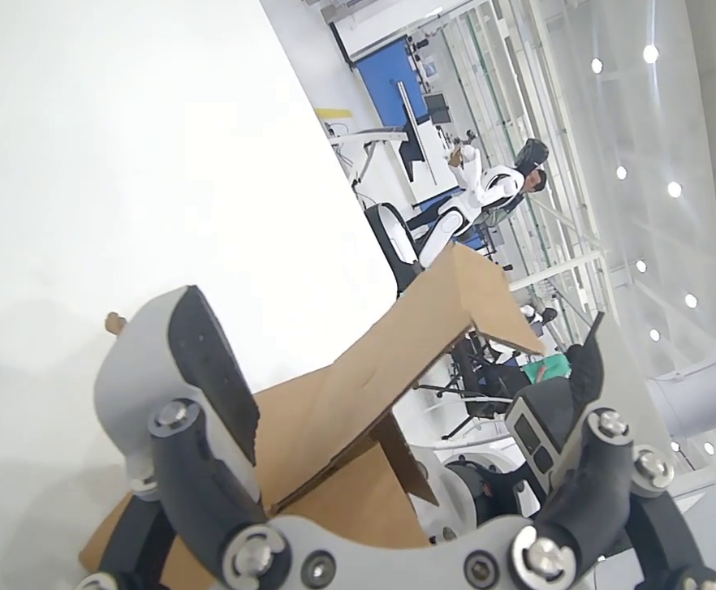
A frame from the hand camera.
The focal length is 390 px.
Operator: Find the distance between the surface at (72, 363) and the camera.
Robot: 0.159 metres
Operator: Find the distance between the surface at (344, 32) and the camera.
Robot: 4.782 metres
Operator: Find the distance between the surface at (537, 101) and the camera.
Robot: 5.585 metres
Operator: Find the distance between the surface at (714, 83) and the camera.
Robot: 3.824 metres
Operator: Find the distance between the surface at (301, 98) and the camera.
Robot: 0.621 metres
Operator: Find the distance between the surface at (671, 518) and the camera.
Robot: 0.064 metres
